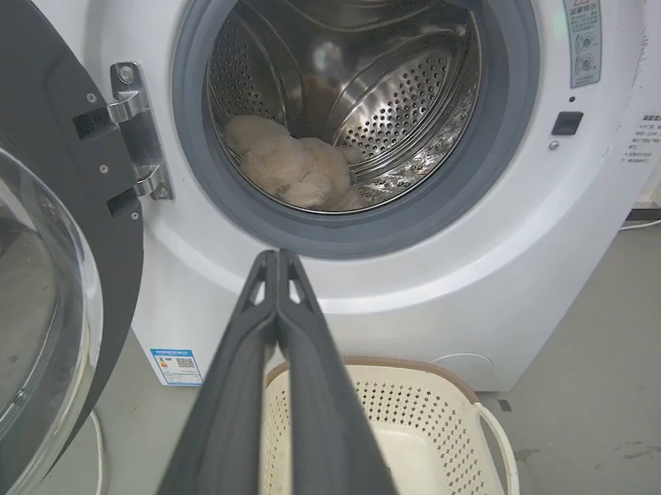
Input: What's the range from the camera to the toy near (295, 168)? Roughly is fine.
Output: Approximately 53 cm.
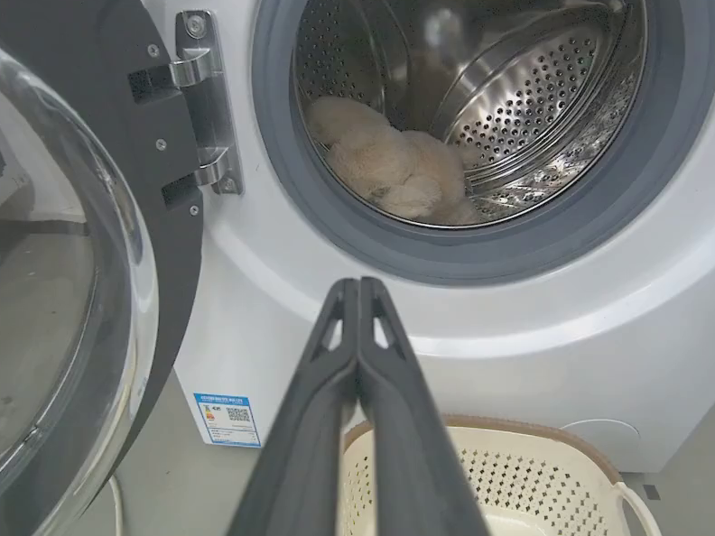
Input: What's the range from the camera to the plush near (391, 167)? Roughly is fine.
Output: Approximately 54 cm.
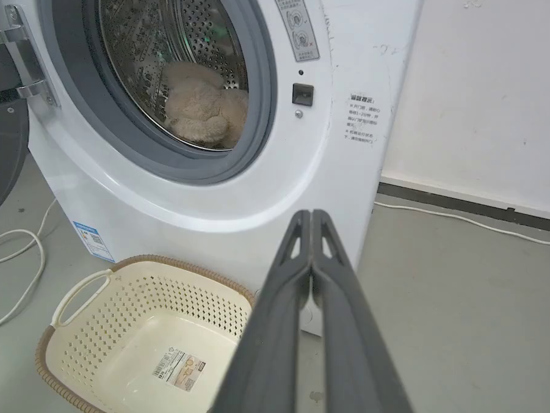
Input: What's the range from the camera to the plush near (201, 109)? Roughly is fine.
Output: Approximately 59 cm.
